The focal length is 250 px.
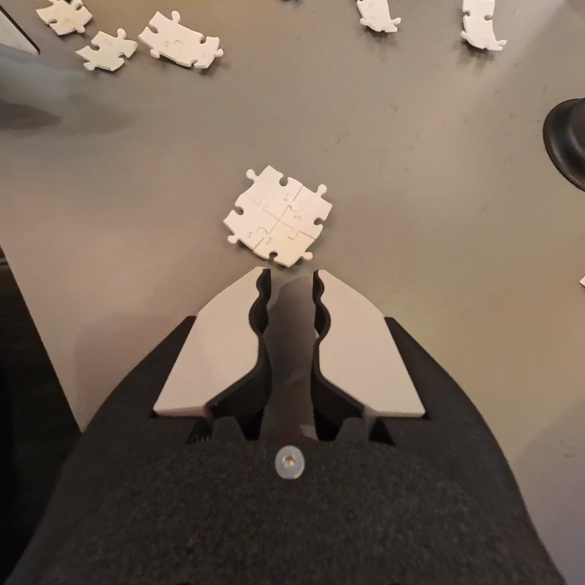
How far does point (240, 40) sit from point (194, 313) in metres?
0.210

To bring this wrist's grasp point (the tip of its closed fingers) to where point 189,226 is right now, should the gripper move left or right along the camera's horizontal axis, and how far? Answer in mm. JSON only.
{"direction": "left", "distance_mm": 65}

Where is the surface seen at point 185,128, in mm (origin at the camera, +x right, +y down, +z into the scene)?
(-73, -113, 169)

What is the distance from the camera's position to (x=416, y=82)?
19.5 centimetres

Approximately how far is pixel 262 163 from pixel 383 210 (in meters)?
0.090

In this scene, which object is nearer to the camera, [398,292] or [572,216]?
[398,292]

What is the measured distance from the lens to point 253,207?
15.6cm

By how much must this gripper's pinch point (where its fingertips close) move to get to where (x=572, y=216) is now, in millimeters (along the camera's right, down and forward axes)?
(210, -47, 41)

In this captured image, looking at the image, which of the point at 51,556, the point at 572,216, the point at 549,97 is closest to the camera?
the point at 51,556

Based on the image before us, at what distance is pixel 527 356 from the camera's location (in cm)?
15.8

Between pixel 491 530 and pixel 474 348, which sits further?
pixel 474 348

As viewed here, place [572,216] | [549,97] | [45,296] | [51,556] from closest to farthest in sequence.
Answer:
[51,556]
[45,296]
[572,216]
[549,97]

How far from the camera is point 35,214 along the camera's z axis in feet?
0.485

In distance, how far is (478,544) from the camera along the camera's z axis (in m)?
0.040

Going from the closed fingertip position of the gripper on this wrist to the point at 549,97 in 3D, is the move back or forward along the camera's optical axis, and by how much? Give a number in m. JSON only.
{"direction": "forward", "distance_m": 0.062}

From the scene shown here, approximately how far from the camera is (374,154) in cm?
17.9

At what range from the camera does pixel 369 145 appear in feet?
0.590

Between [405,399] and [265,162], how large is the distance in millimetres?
165

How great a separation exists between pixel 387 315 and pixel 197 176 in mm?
153

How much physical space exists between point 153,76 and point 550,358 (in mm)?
331

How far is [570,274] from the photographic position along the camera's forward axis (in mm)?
173

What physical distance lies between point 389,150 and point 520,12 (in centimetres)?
20.5

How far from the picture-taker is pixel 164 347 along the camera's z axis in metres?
0.079

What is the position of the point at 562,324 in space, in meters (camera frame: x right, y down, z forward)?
(0.181, 0.021, 0.165)

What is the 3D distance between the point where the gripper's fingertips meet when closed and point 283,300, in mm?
18

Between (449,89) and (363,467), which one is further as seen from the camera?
(449,89)

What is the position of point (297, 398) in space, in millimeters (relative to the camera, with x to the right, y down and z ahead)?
(3, 61, 141)
